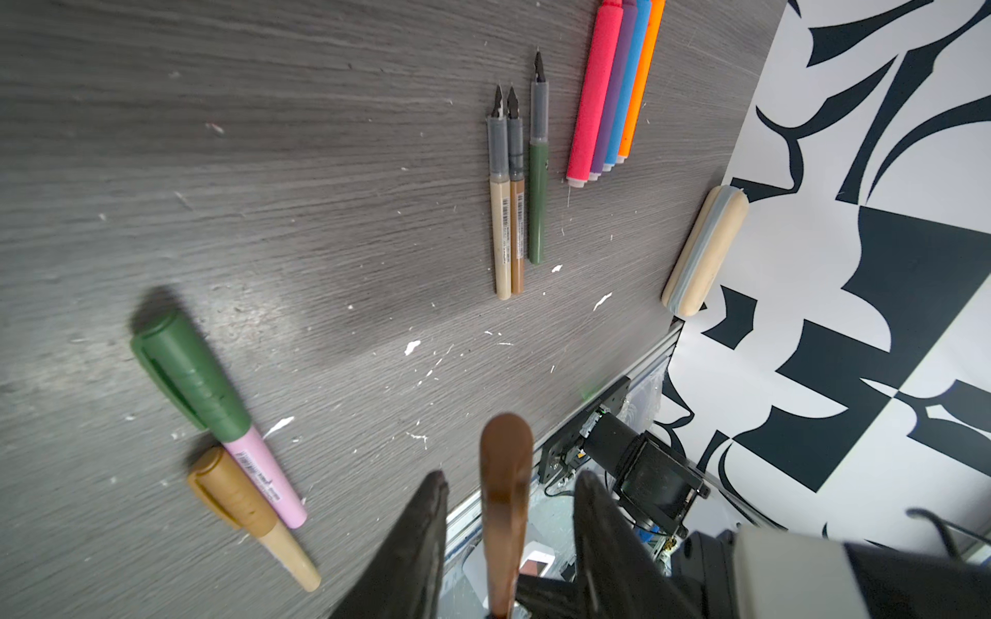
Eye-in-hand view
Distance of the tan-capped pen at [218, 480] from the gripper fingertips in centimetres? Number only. 13.8
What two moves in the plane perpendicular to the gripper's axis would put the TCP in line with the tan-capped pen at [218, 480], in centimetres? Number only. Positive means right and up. (-12.4, -4.6)
